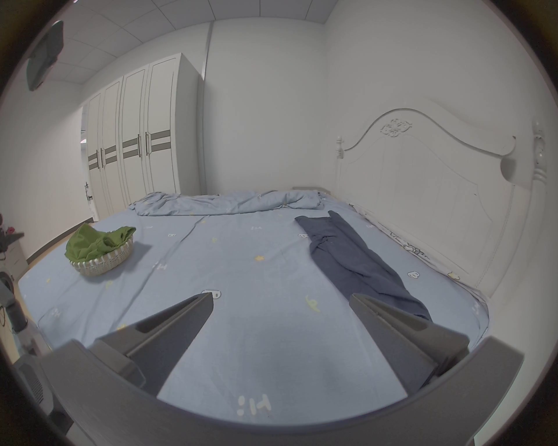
estimated depth of the point at x=205, y=173 (inches) = 68
distance from camera to the point at x=370, y=127 (inches) = 31
camera-nearest of the point at x=161, y=307 and the point at x=365, y=255 = point at x=161, y=307
nearest to cam (the point at x=310, y=200|the point at x=311, y=171) = point at x=310, y=200
camera-to-point at x=210, y=179 distance (inches) = 70
